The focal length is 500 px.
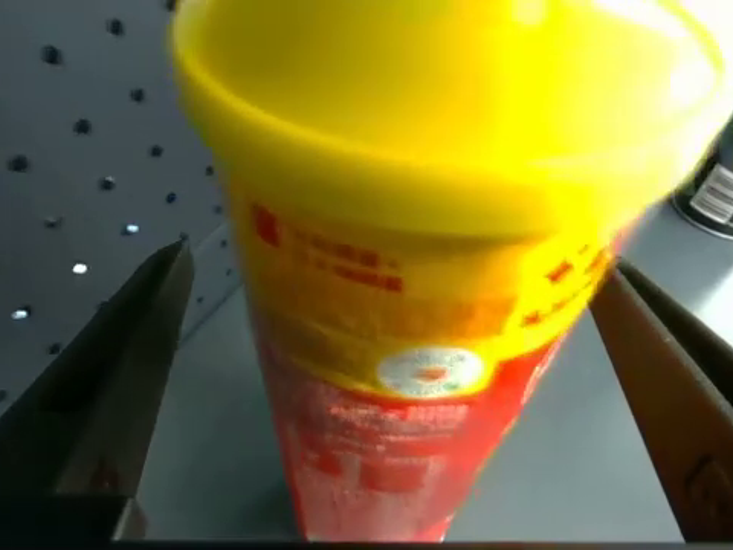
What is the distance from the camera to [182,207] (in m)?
0.23

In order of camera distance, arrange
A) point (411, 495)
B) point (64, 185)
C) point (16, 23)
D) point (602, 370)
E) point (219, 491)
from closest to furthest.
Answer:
point (411, 495) < point (16, 23) < point (64, 185) < point (219, 491) < point (602, 370)

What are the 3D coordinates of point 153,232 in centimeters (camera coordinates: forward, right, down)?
(22.4, -9.7, -1.9)

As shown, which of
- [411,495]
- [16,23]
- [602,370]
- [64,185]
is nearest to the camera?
[411,495]

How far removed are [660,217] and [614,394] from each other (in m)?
0.17

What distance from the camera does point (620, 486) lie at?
8.72 inches

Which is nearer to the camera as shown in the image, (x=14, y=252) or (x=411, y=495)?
(x=411, y=495)

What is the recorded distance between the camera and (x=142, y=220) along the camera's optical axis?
21.6 centimetres

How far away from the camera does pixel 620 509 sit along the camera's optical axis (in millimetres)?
215

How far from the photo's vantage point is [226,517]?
209mm

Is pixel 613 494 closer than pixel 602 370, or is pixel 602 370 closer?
pixel 613 494

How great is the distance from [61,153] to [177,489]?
0.478ft

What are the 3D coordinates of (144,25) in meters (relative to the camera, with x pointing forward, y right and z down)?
(0.183, -0.082, -0.092)

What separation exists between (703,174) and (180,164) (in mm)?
331

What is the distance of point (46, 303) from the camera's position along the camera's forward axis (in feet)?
0.62

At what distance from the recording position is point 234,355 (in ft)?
0.87

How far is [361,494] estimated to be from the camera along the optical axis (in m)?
0.12

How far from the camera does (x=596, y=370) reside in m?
0.26

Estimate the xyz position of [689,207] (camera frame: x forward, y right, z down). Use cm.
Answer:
(35.3, 22.5, -4.7)

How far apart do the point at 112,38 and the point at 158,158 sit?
5.0cm

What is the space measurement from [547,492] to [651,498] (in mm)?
45

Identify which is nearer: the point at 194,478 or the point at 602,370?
the point at 194,478

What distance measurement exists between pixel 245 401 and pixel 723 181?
0.33m
